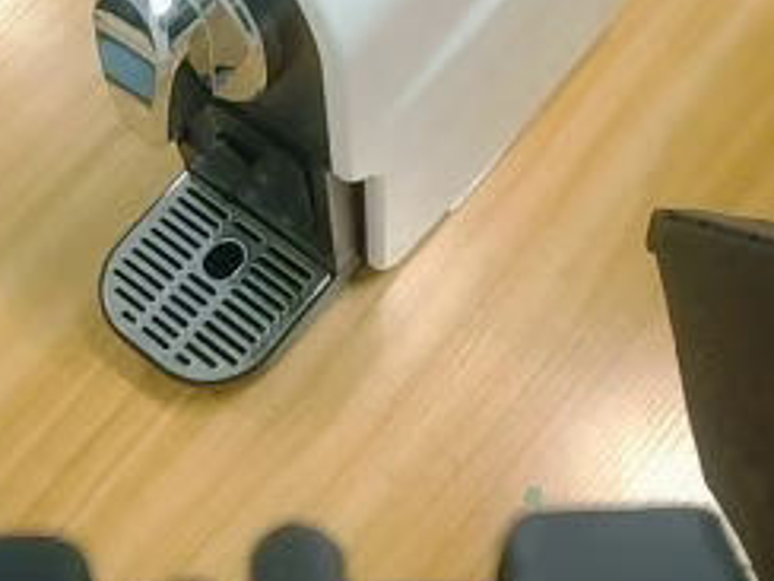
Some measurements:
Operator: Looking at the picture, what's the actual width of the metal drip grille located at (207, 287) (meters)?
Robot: about 0.08 m
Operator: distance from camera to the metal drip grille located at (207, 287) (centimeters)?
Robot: about 39 cm
